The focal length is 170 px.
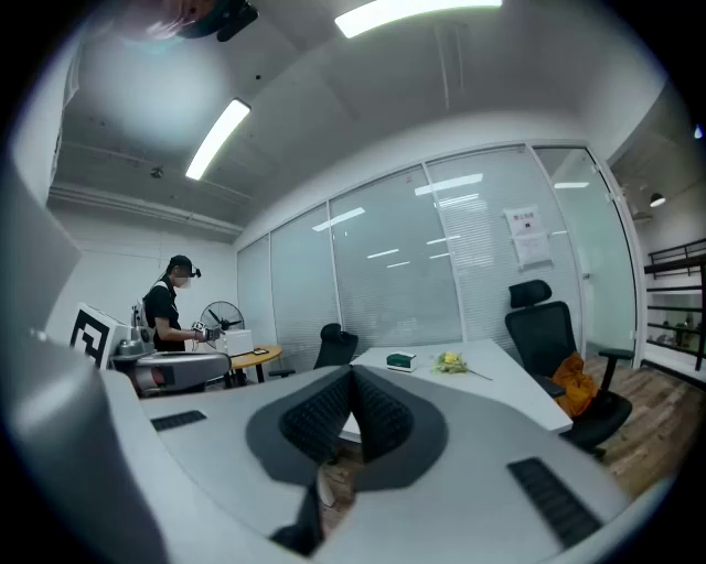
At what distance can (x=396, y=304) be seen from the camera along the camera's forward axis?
4.617 feet

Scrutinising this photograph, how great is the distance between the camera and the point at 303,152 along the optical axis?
2134 millimetres

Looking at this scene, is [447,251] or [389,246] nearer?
[447,251]

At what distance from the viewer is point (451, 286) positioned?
121.2 cm

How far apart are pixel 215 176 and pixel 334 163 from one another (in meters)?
2.337

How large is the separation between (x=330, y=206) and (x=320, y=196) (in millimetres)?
248

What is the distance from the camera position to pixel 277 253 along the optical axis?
2167mm

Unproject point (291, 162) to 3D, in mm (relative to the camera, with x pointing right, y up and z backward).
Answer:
(-1033, 1941, -2244)

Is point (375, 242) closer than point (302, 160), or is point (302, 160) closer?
point (375, 242)

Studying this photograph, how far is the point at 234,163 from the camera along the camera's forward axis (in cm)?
211.2

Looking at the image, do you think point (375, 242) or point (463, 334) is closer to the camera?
point (463, 334)

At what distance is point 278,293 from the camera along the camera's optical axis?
209.9cm

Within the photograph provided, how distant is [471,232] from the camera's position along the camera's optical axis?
3.796ft

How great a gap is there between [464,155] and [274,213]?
254.5cm

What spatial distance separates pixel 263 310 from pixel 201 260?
1.568 m

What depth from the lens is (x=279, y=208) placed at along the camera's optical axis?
2.238 m

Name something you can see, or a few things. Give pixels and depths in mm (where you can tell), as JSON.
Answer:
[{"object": "green box", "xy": [398, 359], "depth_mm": 874}, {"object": "person", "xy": [168, 313]}, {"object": "flower", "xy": [450, 359], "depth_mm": 732}]

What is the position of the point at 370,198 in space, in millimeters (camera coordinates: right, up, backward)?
(145, 855, -1585)
